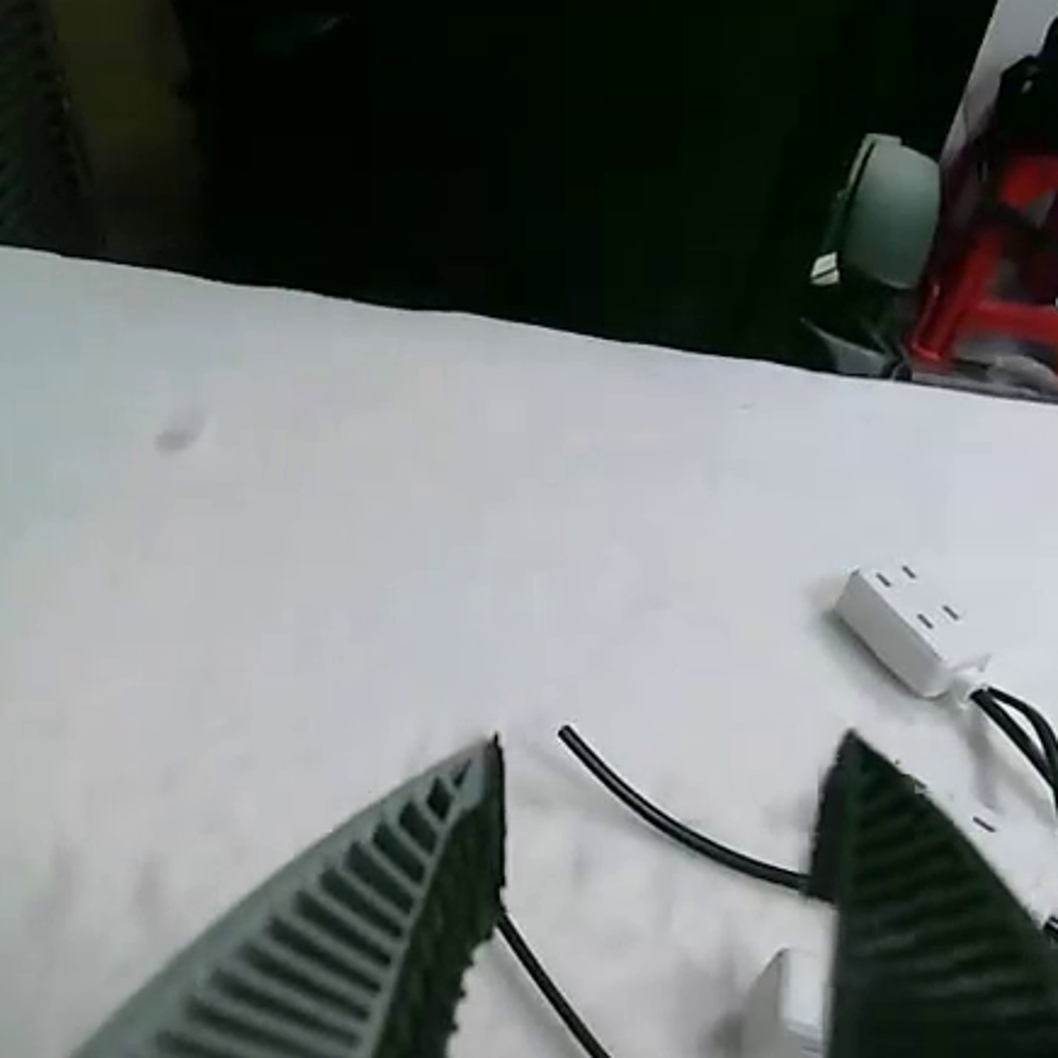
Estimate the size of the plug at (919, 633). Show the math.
Real span ≈ 4.9 cm
Edges: (856, 570), (959, 673)
Span in pixels = √((959 − 856)² + (673 − 570)²) = 146 px
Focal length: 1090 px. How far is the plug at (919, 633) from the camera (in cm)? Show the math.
Depth = focal length × real span / span in pixels = 1090 × 4.9 / 146 = 36.6 cm
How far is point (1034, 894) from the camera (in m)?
0.32
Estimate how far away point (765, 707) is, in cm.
35.8
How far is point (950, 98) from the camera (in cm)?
175.2
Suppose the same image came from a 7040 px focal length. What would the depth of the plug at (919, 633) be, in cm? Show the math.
Depth = focal length × real span / span in pixels = 7040 × 4.9 / 146 = 236.3 cm
